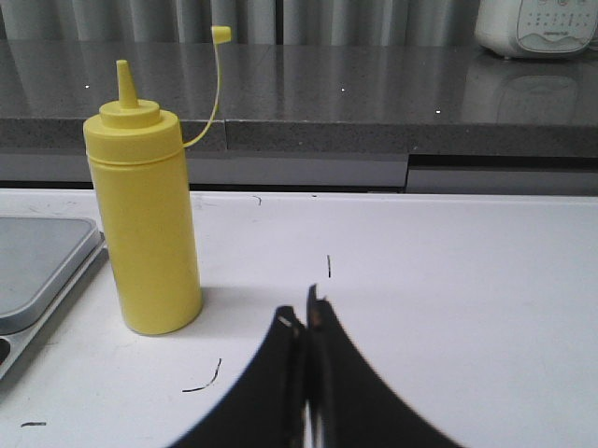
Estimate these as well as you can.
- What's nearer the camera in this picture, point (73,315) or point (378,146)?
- Point (73,315).
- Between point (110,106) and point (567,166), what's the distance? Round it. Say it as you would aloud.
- Twenty-one inches.
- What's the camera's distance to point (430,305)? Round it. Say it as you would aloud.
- Sixteen inches.
